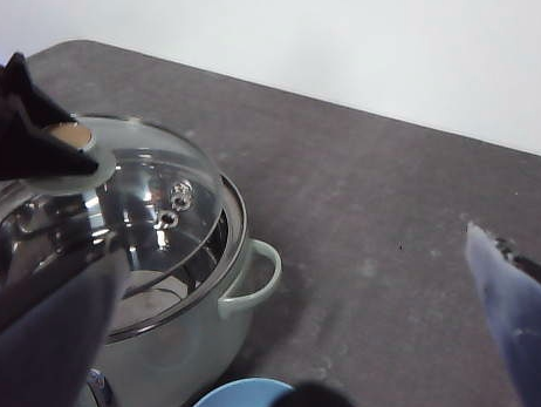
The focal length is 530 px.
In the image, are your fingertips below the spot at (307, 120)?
Yes.
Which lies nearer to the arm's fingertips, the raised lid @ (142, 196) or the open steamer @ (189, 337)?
The open steamer.
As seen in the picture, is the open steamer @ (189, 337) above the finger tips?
No.
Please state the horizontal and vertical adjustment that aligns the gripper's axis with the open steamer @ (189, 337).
8.4 cm left, 20.3 cm down.
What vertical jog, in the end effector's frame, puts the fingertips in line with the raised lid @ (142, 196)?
16.5 cm down.
